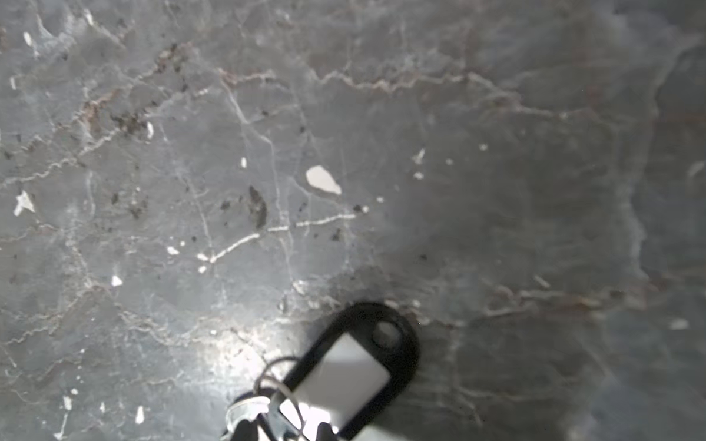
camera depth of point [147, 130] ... 10.3cm
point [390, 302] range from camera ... 9.6cm
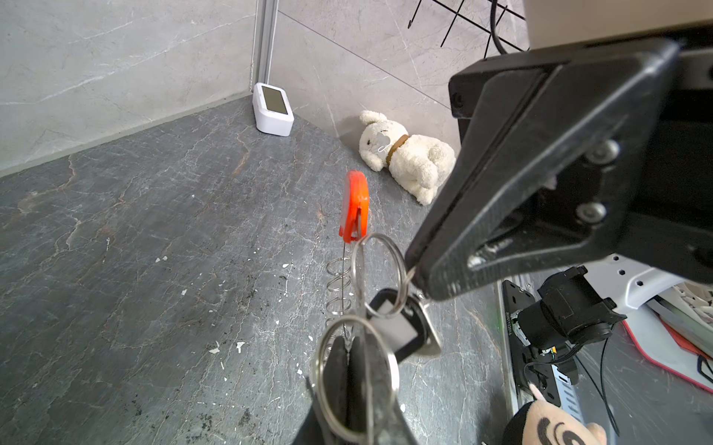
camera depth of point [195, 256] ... 33.0cm
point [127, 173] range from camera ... 37.3cm
